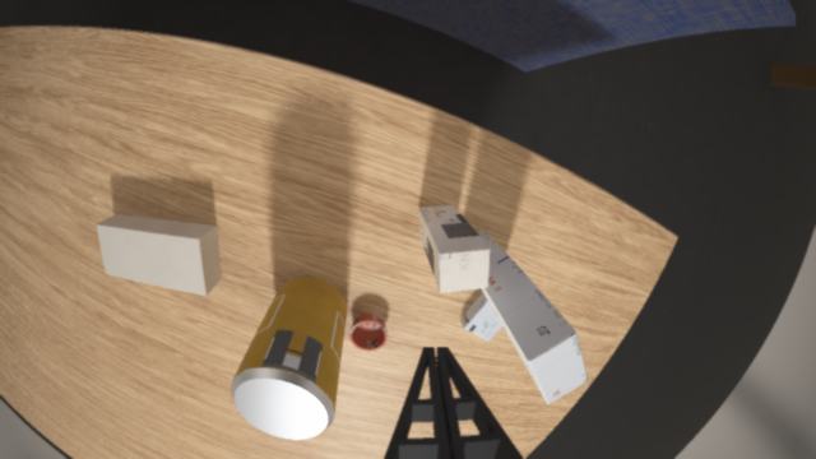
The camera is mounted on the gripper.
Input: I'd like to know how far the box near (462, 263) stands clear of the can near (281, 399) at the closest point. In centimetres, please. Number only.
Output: 8.3
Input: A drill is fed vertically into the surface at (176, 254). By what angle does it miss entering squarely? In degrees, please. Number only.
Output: 0
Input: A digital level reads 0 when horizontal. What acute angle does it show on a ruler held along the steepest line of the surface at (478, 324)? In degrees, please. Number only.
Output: 1
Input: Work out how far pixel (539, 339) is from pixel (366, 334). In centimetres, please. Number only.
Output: 18.5
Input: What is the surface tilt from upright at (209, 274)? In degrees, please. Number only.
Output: 1
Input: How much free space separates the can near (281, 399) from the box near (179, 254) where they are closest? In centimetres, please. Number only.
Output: 5.5
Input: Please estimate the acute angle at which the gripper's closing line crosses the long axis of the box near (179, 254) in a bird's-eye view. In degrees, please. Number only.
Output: 8
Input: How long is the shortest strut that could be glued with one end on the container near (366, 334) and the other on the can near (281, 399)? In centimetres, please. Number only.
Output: 0.5
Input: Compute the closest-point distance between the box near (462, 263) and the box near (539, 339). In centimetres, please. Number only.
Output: 1.0
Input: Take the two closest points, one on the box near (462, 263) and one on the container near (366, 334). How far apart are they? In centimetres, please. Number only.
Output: 8.1
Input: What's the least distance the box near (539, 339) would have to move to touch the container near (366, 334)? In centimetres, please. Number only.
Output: 8.9
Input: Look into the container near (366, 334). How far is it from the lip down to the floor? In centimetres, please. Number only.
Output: 1.2
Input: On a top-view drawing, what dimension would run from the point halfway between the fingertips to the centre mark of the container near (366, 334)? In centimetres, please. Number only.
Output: 10.7
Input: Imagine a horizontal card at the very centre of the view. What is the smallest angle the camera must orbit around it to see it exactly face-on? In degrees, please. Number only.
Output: 19
